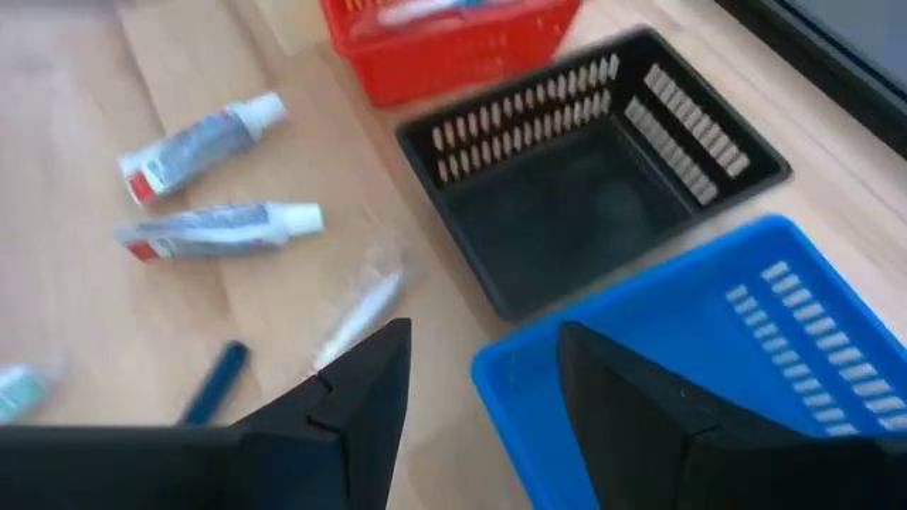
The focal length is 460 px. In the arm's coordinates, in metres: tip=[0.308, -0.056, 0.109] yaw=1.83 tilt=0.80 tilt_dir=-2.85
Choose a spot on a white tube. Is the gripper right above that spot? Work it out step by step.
White tube: at (241, 228)
Where the gripper would land: (486, 385)
Offset right in the picture ≈ -0.122 m
Offset up in the picture ≈ 0.085 m
Picture right, in the arm's axes = (cos(yaw), sin(yaw)) = (cos(1.83), sin(1.83)) = (-0.256, 0.967)
Picture up, in the arm's axes = (-sin(yaw), cos(yaw)) = (-0.967, -0.256)
Move = offset right × picture right + offset up × picture up = -0.122 × (-0.256, 0.967) + 0.085 × (-0.967, -0.256) = (-0.051, -0.140) m
Goal = tip + move = (0.308, -0.056) + (-0.051, -0.140) = (0.257, -0.196) m
Distance to move = √((-0.051)² + (-0.140)²) = 0.149 m
Lined up (within 0.02 m)? 0.149 ≥ 0.02, so no
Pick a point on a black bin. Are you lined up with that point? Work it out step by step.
Black bin: at (577, 163)
Where the gripper would land: (486, 385)
Offset right in the picture ≈ 0.060 m
Offset up in the picture ≈ 0.137 m
Picture right, in the arm's axes = (cos(yaw), sin(yaw)) = (cos(1.83), sin(1.83)) = (-0.256, 0.967)
Picture up, in the arm's axes = (-sin(yaw), cos(yaw)) = (-0.967, -0.256)
Move = offset right × picture right + offset up × picture up = 0.060 × (-0.256, 0.967) + 0.137 × (-0.967, -0.256) = (-0.148, 0.023) m
Goal = tip + move = (0.308, -0.056) + (-0.148, 0.023) = (0.160, -0.033) m
Distance to move = √((-0.148)² + 0.023²) = 0.150 m
Lined up (within 0.02 m)? 0.150 ≥ 0.02, so no
